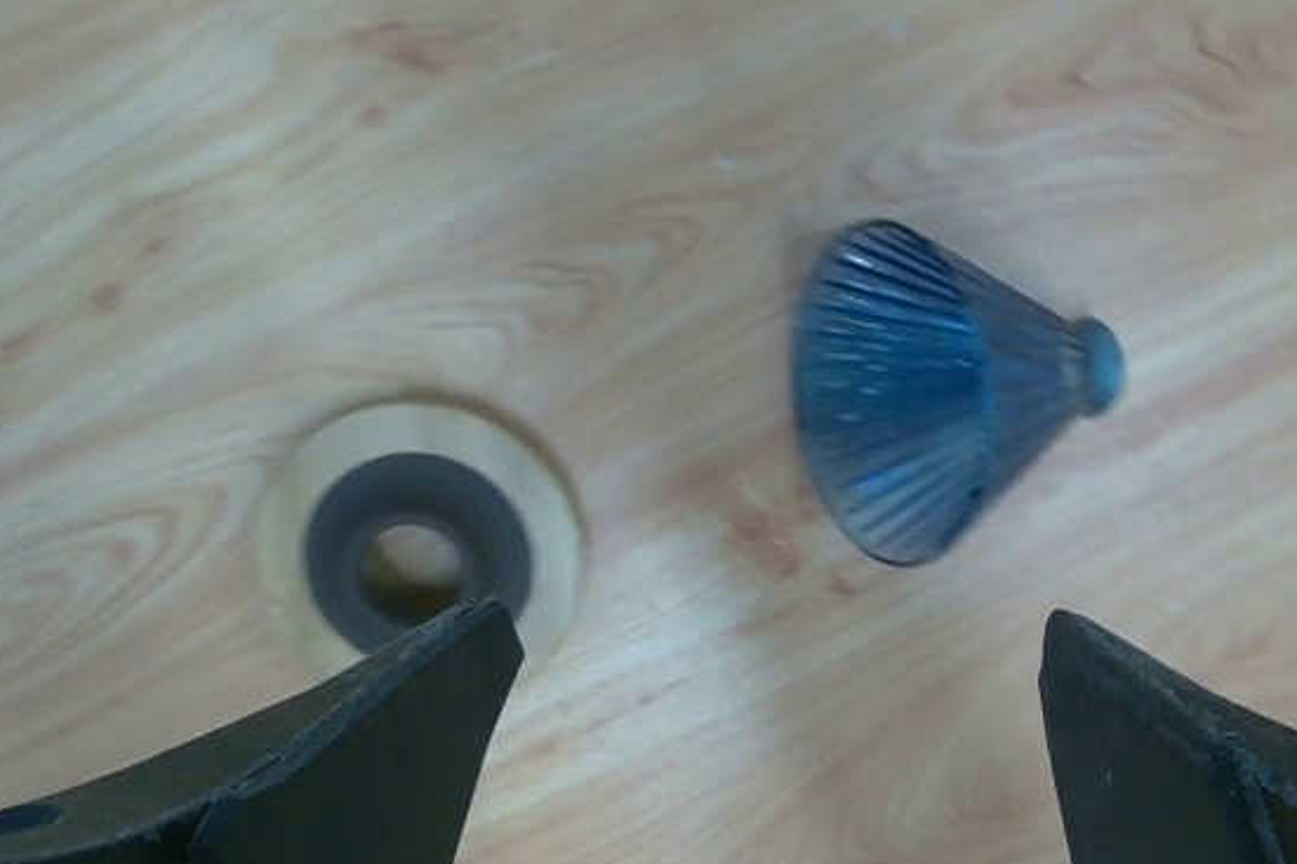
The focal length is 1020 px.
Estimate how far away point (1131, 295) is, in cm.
32.7
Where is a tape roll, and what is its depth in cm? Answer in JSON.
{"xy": [413, 469], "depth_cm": 30.6}
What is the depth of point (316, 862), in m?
0.091
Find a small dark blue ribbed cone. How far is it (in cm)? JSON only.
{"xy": [945, 375], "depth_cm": 30.2}
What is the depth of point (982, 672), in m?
0.353
